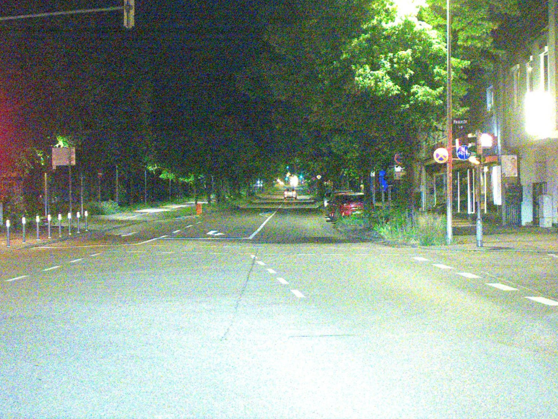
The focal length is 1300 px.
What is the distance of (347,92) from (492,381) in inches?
1193

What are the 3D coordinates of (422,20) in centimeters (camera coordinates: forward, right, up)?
(3832, 423, 553)

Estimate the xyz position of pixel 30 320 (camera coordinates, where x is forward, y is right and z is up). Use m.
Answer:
(14.95, -2.87, -1.28)

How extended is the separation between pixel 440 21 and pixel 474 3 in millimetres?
1157

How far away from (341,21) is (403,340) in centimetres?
2837

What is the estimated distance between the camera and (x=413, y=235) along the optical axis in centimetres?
3935

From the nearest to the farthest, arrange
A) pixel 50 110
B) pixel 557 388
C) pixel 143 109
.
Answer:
pixel 557 388 < pixel 50 110 < pixel 143 109

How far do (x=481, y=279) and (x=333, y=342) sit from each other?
10.5m

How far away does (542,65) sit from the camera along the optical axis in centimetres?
4577

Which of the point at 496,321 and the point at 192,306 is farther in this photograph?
the point at 192,306

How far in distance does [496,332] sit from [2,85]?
47.0m

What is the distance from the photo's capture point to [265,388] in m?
9.95

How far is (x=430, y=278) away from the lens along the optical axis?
23273 mm

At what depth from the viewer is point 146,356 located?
466 inches

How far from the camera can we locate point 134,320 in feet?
50.3

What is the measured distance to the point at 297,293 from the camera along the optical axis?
19796 mm

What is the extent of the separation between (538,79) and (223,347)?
1445 inches

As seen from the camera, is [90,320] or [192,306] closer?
[90,320]

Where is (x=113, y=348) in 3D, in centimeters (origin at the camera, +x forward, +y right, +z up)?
(1244, -159, -133)

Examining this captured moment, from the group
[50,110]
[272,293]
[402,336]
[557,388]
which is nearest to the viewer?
[557,388]

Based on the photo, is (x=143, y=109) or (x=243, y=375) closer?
(x=243, y=375)

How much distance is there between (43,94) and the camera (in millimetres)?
58799

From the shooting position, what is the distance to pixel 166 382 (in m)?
10.2
